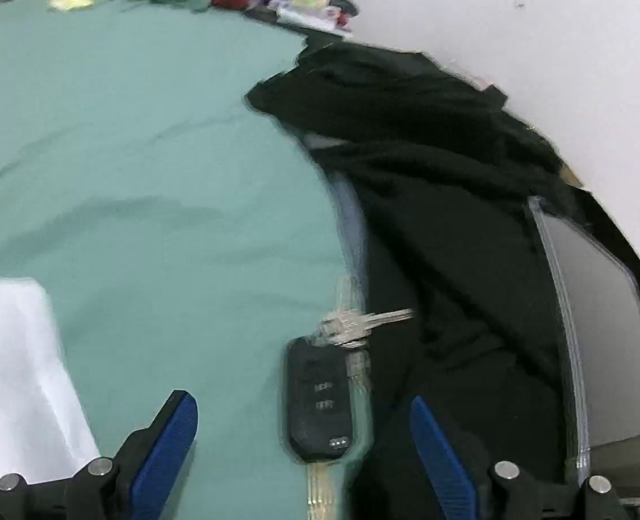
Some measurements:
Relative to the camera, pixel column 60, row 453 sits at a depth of 8.3 centimetres.
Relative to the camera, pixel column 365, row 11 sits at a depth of 149.4 centimetres.
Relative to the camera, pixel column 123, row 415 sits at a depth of 10.6 centimetres.
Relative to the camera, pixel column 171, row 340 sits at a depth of 13.9 centimetres.
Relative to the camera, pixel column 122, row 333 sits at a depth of 12.9 centimetres.
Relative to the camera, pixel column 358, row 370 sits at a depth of 16.2 centimetres.
